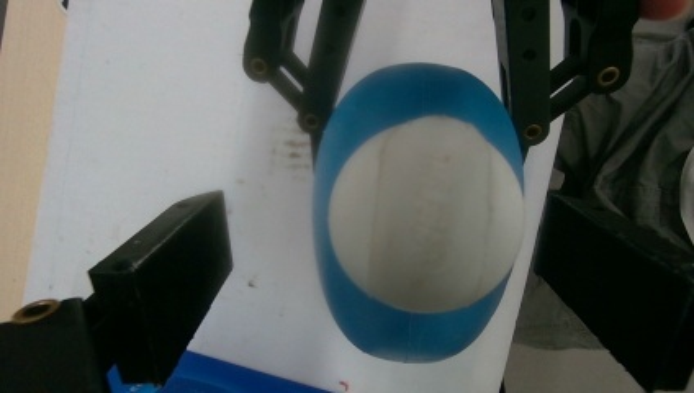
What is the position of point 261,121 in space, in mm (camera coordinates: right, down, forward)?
(-85, -74, 351)

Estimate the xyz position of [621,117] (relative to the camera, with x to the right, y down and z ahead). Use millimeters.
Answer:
(335, -98, 431)

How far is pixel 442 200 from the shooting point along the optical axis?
8.0cm

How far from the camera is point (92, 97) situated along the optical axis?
1.207 ft

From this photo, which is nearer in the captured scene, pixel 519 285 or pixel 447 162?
pixel 447 162

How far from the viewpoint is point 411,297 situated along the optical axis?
0.273 ft

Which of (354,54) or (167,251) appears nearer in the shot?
(167,251)

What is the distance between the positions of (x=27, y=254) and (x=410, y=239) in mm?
479

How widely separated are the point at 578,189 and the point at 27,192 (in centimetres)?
68.8

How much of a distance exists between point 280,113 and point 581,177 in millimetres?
419

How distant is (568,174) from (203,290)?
54.7 centimetres

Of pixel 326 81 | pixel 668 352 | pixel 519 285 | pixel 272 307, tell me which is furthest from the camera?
pixel 272 307

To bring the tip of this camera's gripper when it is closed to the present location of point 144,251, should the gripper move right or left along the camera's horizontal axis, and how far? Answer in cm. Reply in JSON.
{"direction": "left", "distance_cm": 5.0}

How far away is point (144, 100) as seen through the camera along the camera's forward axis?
0.362 m

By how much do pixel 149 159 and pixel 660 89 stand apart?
58.2cm

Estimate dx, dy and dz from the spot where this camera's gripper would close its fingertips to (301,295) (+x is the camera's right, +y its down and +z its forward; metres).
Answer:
(-0.055, 0.090, 0.239)

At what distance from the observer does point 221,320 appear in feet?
1.184

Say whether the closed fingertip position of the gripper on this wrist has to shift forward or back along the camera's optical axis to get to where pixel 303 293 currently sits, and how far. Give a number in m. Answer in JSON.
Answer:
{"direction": "forward", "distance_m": 0.239}

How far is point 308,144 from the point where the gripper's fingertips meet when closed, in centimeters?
24.5

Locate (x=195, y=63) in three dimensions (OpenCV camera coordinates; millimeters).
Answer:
(-153, -135, 355)

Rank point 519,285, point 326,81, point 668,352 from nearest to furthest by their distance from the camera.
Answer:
1. point 668,352
2. point 326,81
3. point 519,285

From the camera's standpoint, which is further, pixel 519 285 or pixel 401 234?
pixel 519 285

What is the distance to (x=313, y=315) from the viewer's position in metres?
0.351

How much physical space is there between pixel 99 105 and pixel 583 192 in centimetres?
60.3

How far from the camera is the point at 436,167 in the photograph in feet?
0.260

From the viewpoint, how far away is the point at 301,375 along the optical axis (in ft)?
1.164

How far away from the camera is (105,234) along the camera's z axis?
0.372m
